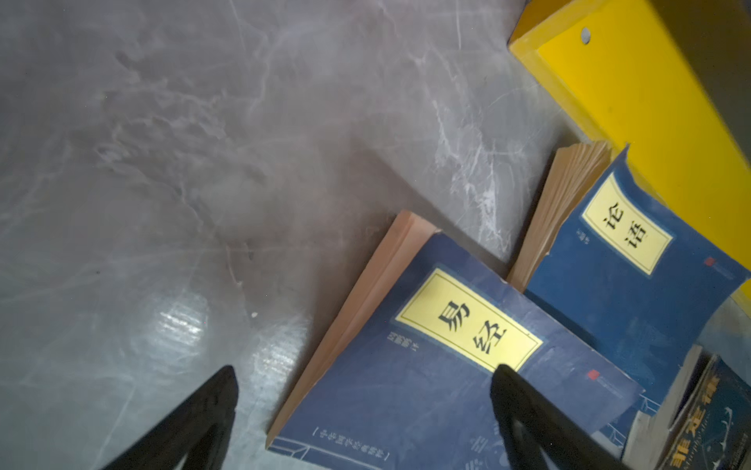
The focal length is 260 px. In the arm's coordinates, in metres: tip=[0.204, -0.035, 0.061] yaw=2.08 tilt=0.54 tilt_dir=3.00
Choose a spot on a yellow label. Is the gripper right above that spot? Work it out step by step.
Yellow label: pixel (444, 310)
Going straight down, the gripper lands at: (339, 342)
Offset right in the picture ~ 0.052 m
Offset up in the picture ~ 0.011 m
Picture right, in the arm's axes = (cos(yaw), sin(yaw)) = (cos(2.08), sin(2.08)) = (-0.487, 0.873)
Picture up, in the arm's axes = (-sin(yaw), cos(yaw)) = (-0.873, -0.487)
Move = offset right * picture right + offset up * picture up = 0.052 * (-0.487, 0.873) + 0.011 * (-0.873, -0.487) = (-0.035, 0.040) m
New position = tip + move = (0.204, -0.035) + (-0.035, 0.040) = (0.169, 0.005) m
Distance to move = sqrt((-0.035)**2 + 0.040**2) = 0.053 m
Lined up (within 0.02 m)? 0.053 >= 0.02, so no
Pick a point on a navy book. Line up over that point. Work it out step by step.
Navy book: pixel (397, 408)
Going straight down, the gripper lands at: (339, 342)
Offset right in the picture ~ 0.034 m
Offset up in the picture ~ -0.042 m
Picture right, in the arm's axes = (cos(yaw), sin(yaw)) = (cos(2.08), sin(2.08)) = (-0.487, 0.873)
Picture up, in the arm's axes = (-sin(yaw), cos(yaw)) = (-0.873, -0.487)
Move = offset right * picture right + offset up * picture up = 0.034 * (-0.487, 0.873) + (-0.042) * (-0.873, -0.487) = (0.020, 0.050) m
New position = tip + move = (0.204, -0.035) + (0.020, 0.050) = (0.224, 0.015) m
Distance to move = sqrt(0.020**2 + 0.050**2) = 0.054 m
Lined up already (within 0.02 m)? 0.054 >= 0.02, so no
